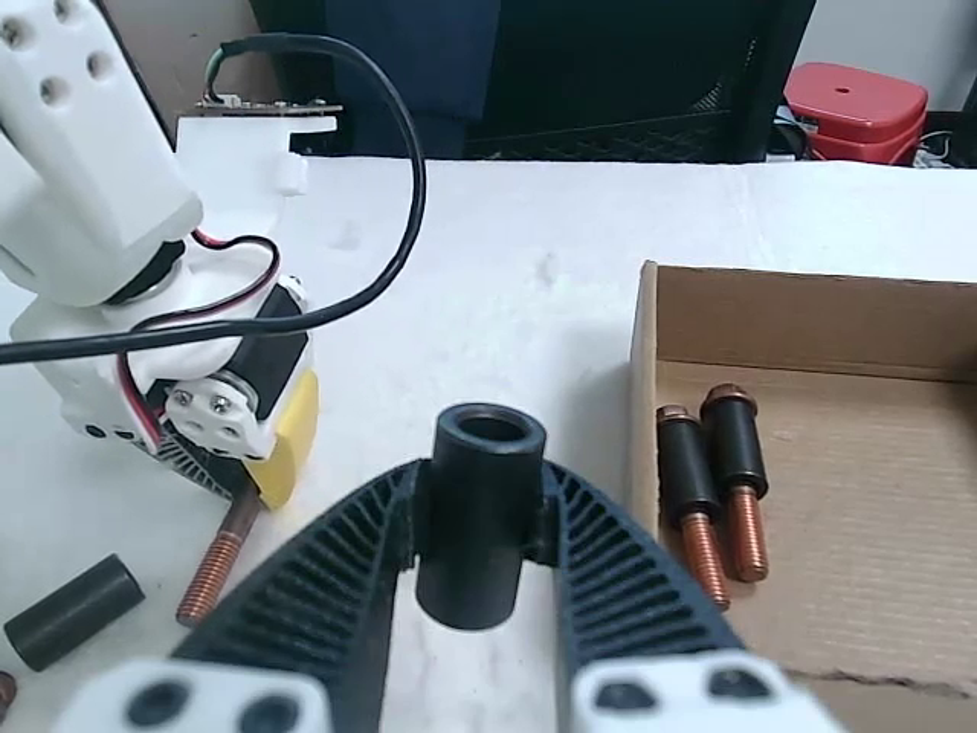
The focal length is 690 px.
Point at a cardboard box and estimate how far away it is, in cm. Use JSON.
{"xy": [794, 313], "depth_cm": 28.9}
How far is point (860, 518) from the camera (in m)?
0.25
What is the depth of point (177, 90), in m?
1.52
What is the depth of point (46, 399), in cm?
30.9
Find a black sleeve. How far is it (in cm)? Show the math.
Pixel: (477, 541)
Edge pixels: (485, 403), (485, 629)
Span in pixels = 629 - 403 = 226 px
Actual span ≈ 4.5 cm
Distance from the camera = focal length × actual span / span in pixels = 690 × 4.5 / 226 = 13.7 cm
